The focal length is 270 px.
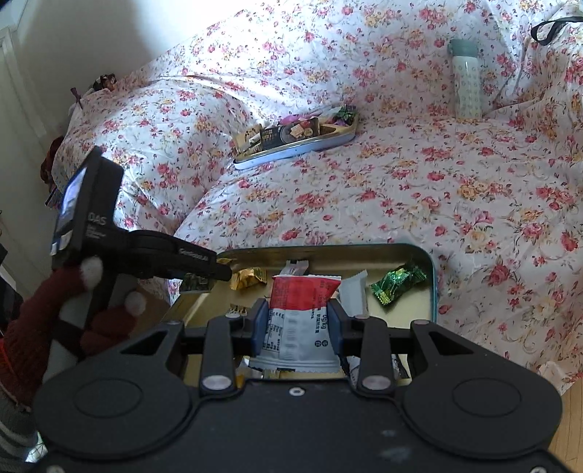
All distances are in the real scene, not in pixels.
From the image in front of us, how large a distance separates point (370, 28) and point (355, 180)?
35.8 cm

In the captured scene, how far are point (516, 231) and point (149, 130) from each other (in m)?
0.720

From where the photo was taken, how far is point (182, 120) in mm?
583

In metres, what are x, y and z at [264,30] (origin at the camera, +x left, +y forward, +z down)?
(0.084, 0.511, -0.507)

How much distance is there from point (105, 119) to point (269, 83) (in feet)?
1.523

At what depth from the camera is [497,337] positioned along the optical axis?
8.99 inches

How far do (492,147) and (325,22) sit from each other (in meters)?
0.434

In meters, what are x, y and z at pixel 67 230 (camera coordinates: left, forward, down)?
(0.158, 0.136, -0.006)

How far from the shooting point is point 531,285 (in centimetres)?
20.6

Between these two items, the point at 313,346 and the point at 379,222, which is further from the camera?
the point at 379,222

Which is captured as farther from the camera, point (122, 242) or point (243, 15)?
point (243, 15)

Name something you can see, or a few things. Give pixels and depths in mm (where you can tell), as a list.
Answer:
- green candy (399, 282): 262 mm
- red glove (54, 309)
- gold candy (247, 278): 358 mm

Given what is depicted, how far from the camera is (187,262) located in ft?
0.686

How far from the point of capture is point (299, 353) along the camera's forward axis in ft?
0.387

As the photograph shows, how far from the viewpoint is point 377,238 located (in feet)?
1.008

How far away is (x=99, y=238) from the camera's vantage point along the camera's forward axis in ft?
0.508

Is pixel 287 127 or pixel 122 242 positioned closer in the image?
pixel 122 242

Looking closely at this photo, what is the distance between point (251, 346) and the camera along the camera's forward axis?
88 mm
